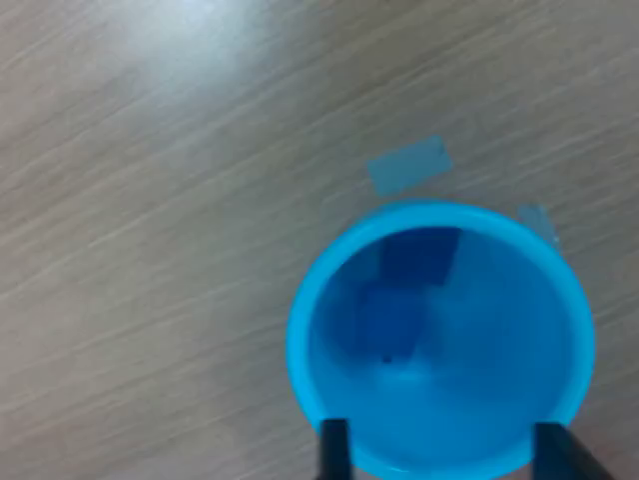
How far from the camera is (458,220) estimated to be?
19.2cm

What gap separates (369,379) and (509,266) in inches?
2.97

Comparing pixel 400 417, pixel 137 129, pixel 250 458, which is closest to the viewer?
pixel 400 417

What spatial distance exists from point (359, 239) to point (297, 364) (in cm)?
4.9

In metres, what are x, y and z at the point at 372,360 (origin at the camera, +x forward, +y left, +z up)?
(0.272, -0.024, -0.053)

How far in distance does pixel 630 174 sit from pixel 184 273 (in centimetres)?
19.8

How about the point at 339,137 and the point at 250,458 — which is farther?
the point at 250,458

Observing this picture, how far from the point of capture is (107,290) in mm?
285

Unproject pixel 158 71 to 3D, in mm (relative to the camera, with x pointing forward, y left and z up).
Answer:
(261, 68, 72)

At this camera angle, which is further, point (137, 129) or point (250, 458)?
point (250, 458)

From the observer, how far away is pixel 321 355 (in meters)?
0.236

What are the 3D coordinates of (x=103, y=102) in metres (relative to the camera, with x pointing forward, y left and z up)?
(0.265, 0.093, 0.060)

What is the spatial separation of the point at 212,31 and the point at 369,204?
0.098m

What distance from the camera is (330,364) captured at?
241mm

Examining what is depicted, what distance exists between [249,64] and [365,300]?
113mm

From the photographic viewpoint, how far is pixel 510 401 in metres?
0.229

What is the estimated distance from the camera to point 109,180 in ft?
0.895

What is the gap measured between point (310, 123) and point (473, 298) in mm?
104

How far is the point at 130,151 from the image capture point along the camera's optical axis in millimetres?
269

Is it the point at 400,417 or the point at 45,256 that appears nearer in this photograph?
the point at 400,417

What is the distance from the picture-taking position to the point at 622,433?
0.283 m

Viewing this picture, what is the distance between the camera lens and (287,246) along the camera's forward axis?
0.899ft

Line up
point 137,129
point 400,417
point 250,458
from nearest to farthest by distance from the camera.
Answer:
point 400,417 → point 137,129 → point 250,458
